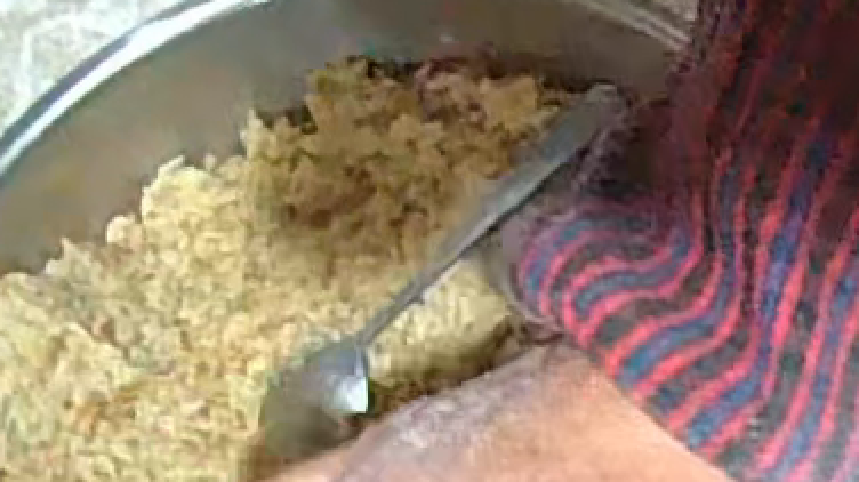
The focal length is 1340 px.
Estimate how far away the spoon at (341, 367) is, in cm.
41.7
